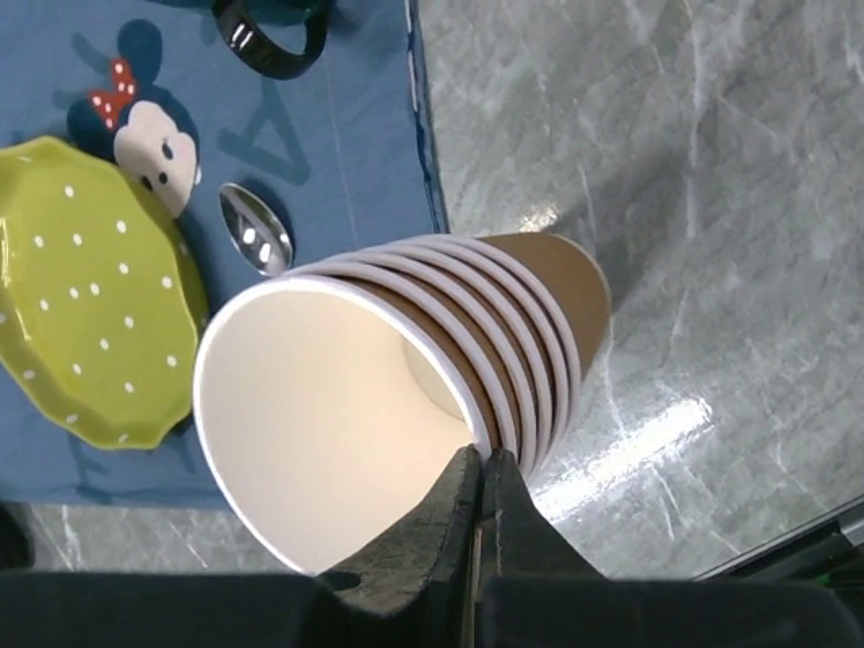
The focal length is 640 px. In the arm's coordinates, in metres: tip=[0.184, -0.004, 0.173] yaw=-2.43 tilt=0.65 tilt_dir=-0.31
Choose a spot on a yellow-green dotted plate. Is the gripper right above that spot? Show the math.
Yellow-green dotted plate: at (90, 288)
Where the gripper would land: (536, 413)
Gap right in the picture ≈ -0.344 m
Gap up in the picture ≈ -0.007 m, after correcting for the viewing angle (in raw pixels, the point is above the landing spot)
Picture right, in the arm's axes = (cos(yaw), sin(yaw)) = (cos(-2.43), sin(-2.43)) = (-0.757, -0.653)
Picture up, in the arm's axes = (-sin(yaw), cos(yaw)) = (0.653, -0.757)
Move = gap right × picture right + gap up × picture up = -0.344 × (-0.757, -0.653) + (-0.007) × (0.653, -0.757) = (0.256, 0.230) m
Target = tip + move = (0.184, -0.004) + (0.256, 0.230) = (0.440, 0.226) m
Distance to move = √(0.256² + 0.230²) = 0.344 m
Lined up (within 0.02 m)? 0.344 ≥ 0.02, so no
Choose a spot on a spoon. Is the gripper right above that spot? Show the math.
Spoon: at (259, 234)
Where the gripper would land: (536, 413)
Gap right in the picture ≈ -0.197 m
Gap up in the picture ≈ 0.031 m
Picture right, in the arm's axes = (cos(yaw), sin(yaw)) = (cos(-2.43), sin(-2.43)) = (-0.757, -0.653)
Picture up, in the arm's axes = (-sin(yaw), cos(yaw)) = (0.653, -0.757)
Move = gap right × picture right + gap up × picture up = -0.197 × (-0.757, -0.653) + 0.031 × (0.653, -0.757) = (0.169, 0.105) m
Target = tip + move = (0.184, -0.004) + (0.169, 0.105) = (0.353, 0.101) m
Distance to move = √(0.169² + 0.105²) = 0.199 m
Lined up (within 0.02 m)? 0.199 ≥ 0.02, so no
